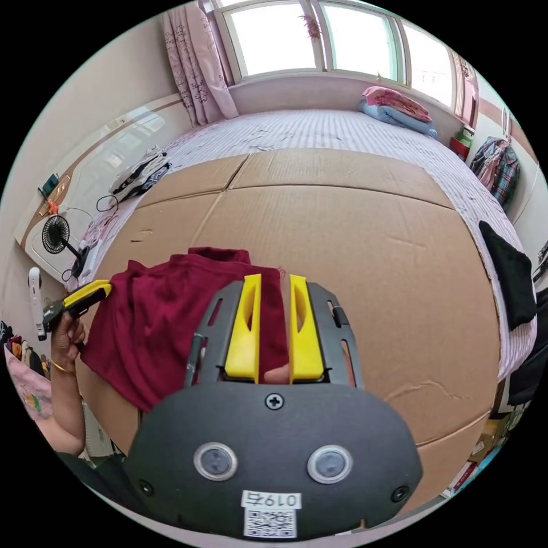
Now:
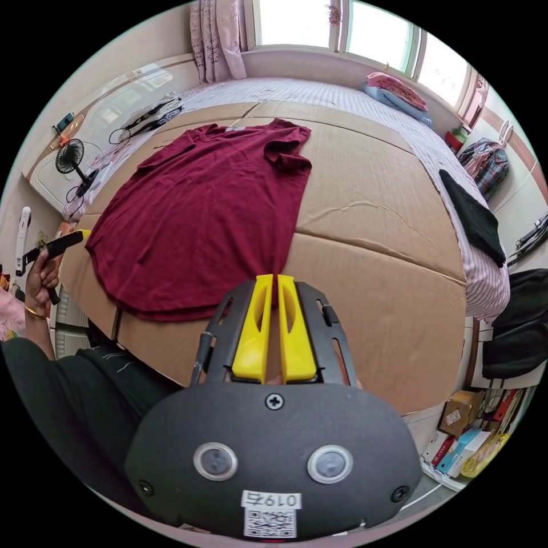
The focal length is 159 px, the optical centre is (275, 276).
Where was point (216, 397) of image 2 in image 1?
on the gripper
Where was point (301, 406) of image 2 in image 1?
on the gripper
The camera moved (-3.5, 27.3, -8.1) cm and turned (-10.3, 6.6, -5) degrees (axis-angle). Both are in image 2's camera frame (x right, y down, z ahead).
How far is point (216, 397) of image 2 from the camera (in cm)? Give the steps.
Same point in image 1: it moves with the camera, so can't triangulate
Estimated depth ≈ 4.3 cm
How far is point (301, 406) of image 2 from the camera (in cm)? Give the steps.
Same point in image 1: it moves with the camera, so can't triangulate
Estimated depth ≈ 4.2 cm
